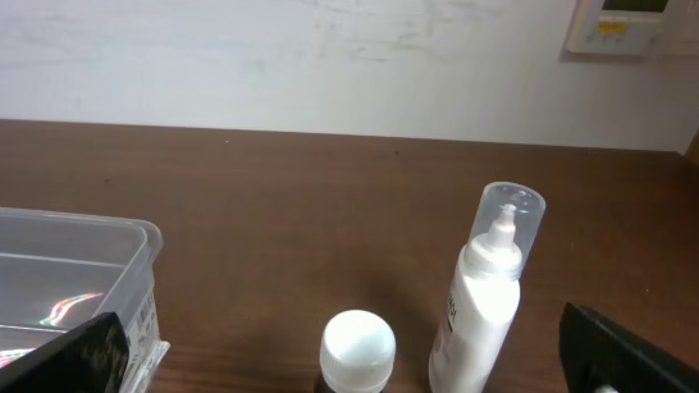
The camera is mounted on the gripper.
Of the two, pixel [364, 327] and pixel [96, 280], the one nearest the camera is pixel [364, 327].
Seen from the camera, pixel [3, 58] lies further off than pixel [448, 224] by about 10.7 centimeters.
The camera is separated from pixel [621, 287] by 38.1 centimeters.
In this image, the depth of pixel [514, 136] is roughly 66.6 centimeters.
The range from the camera to pixel [635, 268] is 40.6 centimeters.
